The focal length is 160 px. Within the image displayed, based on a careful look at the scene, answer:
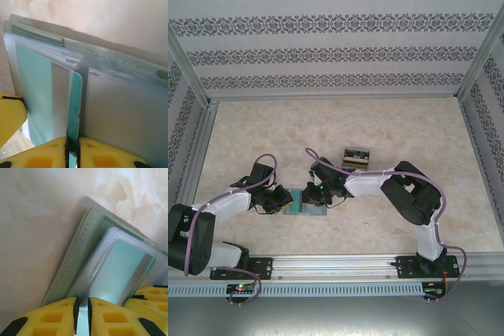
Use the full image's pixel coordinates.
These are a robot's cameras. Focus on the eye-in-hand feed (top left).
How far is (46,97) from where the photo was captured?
9.7 cm

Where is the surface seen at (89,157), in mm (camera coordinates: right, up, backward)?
(2, -31, -67)

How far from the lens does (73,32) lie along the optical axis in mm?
78

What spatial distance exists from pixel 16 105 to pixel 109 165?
0.237ft

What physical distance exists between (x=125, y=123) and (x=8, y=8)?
105mm

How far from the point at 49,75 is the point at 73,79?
0.02 metres

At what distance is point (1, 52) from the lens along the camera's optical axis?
0.14 m

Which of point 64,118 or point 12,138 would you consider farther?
point 12,138

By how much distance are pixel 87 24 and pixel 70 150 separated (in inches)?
2.75

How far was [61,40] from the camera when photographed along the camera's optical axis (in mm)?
82

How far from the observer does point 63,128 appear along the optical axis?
9.6 cm

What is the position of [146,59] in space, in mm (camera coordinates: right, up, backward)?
(23, 9, -60)

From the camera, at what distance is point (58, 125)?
9.9 centimetres

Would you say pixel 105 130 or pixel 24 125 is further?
pixel 24 125

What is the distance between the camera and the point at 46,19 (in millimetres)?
86

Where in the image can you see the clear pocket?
(33,90)

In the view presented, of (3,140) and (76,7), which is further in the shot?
(3,140)

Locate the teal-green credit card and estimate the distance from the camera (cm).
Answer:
(75,106), 8.2 cm

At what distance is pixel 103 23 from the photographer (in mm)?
66
